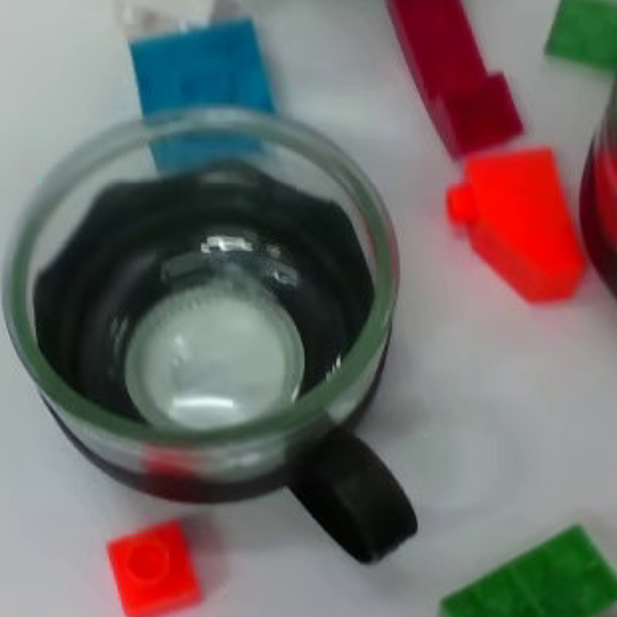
The cup @ <202, 267> width? No need to be exact. Answer: 73 millimeters
Measure how far the cup @ <202, 267> and the blue block @ <202, 68> are from each other. No need to be exact. Answer: 58 millimeters
depth from camera for the cup @ <202, 267>
No need to be exact. Answer: 280 millimeters
